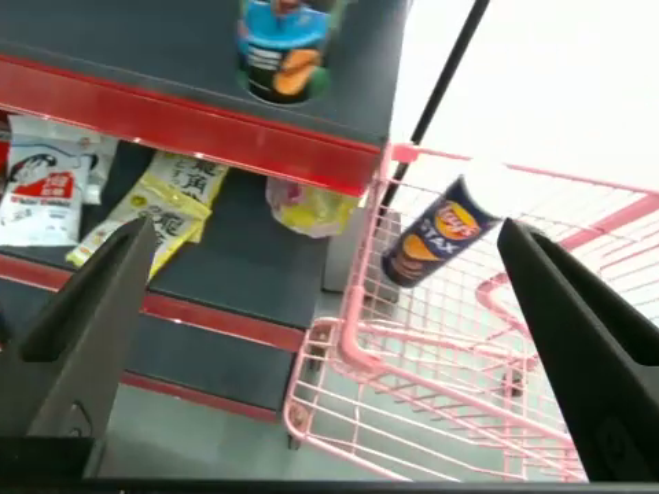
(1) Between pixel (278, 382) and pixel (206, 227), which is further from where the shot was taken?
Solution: I'd go with pixel (278, 382).
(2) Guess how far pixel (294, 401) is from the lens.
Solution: Approximately 99.9 centimetres.
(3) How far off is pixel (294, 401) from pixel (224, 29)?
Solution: My estimate is 83.5 centimetres.
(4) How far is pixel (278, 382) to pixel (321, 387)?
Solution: Just about 14.4 centimetres.
